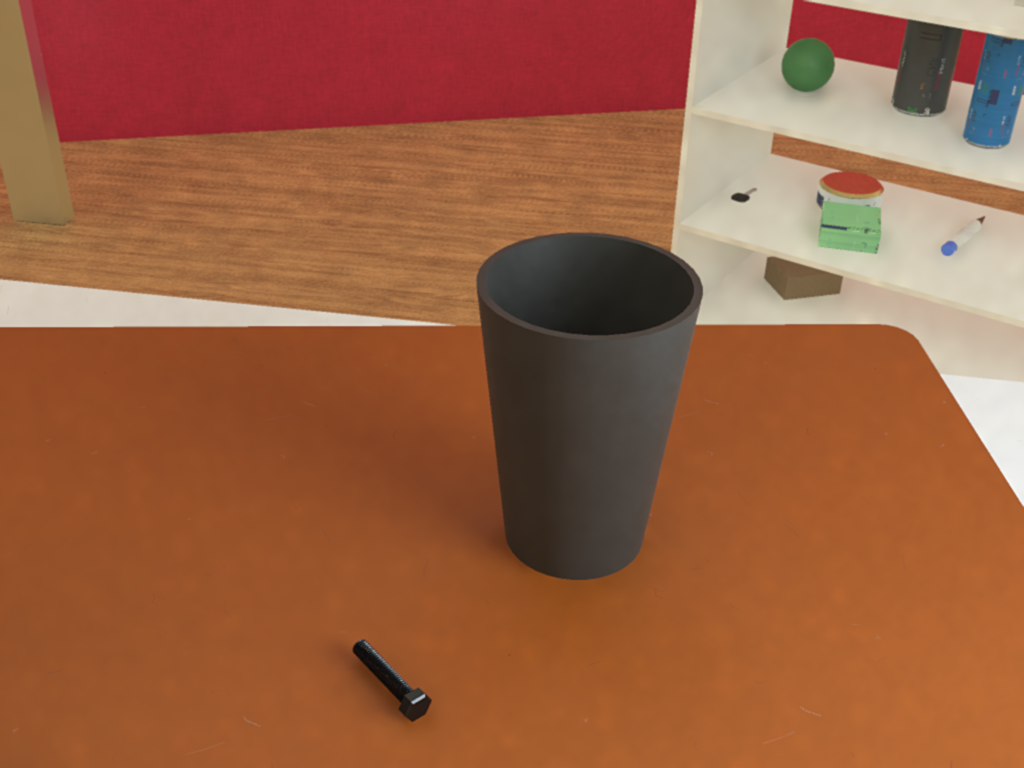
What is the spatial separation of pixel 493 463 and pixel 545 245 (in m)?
0.111

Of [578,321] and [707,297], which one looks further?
[707,297]

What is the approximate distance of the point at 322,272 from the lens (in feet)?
6.954

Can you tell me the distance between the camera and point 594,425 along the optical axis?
391mm

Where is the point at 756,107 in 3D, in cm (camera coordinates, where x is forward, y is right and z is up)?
(147.3, 30.5, 34.5)

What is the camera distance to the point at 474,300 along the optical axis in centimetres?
204.4

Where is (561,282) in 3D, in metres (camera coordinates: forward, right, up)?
(0.437, 0.018, 0.038)

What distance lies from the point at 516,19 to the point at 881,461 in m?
2.323

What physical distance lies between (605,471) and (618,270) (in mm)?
77

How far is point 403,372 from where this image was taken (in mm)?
556

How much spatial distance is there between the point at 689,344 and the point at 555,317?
0.212 ft

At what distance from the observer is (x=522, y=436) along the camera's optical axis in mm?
405

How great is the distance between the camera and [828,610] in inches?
16.84

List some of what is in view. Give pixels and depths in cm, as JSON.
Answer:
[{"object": "cup", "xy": [583, 391], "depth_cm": 38.2}]

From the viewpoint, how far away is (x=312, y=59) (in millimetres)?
2618

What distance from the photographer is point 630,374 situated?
380 millimetres

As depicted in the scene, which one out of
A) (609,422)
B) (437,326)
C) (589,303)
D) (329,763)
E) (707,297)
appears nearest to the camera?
(329,763)

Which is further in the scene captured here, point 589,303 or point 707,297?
point 707,297
